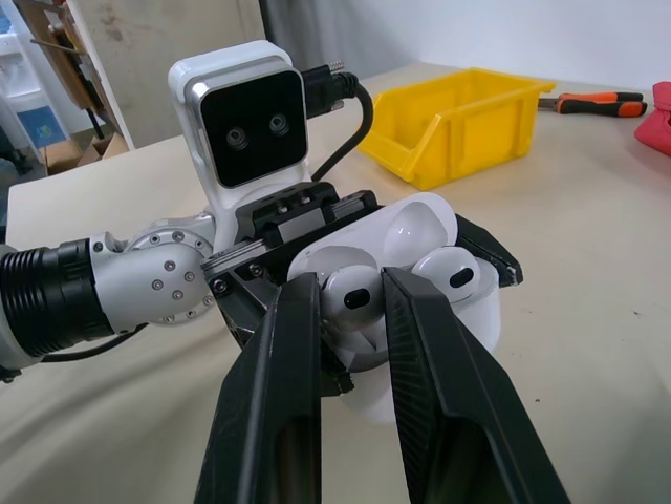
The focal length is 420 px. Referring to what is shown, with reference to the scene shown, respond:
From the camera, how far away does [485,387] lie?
62 millimetres

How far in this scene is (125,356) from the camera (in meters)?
0.303

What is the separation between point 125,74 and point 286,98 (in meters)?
0.976

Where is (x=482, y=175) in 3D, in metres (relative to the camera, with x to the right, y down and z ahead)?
(0.167, -0.084, 0.449)

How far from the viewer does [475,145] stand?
0.443 metres

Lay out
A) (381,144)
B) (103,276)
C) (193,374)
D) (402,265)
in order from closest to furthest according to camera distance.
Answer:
1. (402,265)
2. (103,276)
3. (193,374)
4. (381,144)

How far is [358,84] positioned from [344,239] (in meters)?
0.118

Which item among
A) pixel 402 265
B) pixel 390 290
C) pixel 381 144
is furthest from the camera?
pixel 381 144

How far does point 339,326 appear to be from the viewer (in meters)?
0.100

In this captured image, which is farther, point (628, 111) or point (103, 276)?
point (628, 111)

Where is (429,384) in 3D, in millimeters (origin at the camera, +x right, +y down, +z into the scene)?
(15, 20, 62)

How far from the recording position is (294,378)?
62 millimetres

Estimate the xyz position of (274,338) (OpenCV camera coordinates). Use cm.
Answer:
(-0.9, 1.4, 6.9)

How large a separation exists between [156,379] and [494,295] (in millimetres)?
241

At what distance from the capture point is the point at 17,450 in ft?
0.823

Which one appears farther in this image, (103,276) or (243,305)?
(103,276)

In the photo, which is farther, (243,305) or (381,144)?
(381,144)

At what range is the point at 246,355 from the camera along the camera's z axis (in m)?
0.069

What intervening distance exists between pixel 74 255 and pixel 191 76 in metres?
0.123

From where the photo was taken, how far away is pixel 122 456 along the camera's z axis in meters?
0.238

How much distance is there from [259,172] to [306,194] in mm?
22

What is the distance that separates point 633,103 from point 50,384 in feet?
2.279

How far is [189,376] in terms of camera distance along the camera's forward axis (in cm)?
28.0
